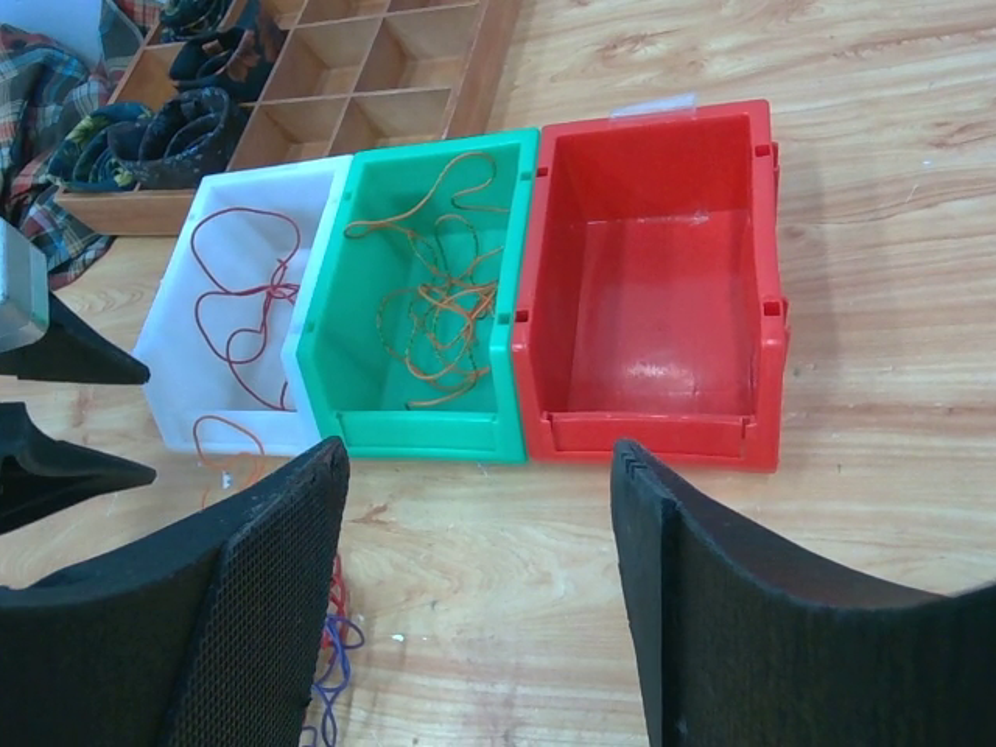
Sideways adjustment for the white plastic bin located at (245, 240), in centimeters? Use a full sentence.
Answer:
The left-right offset of the white plastic bin located at (245, 240) with respect to the end effector is 18.3 centimeters to the left.
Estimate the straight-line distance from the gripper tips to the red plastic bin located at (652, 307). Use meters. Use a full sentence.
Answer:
From the fingertips, the distance to the red plastic bin located at (652, 307) comes to 0.264 meters.
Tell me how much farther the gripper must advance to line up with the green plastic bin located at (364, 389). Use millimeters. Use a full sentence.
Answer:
The green plastic bin located at (364, 389) lies ahead of the gripper tips, along the gripper axis, by 170 millimeters.
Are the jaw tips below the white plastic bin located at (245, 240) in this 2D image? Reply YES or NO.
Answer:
YES.
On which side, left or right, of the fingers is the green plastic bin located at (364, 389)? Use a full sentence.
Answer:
From the hand's current position, the green plastic bin located at (364, 389) is to the left.
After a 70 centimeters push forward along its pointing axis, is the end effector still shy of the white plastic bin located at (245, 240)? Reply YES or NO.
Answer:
NO
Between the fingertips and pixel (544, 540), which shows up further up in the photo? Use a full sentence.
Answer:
The fingertips are further up in the photo.
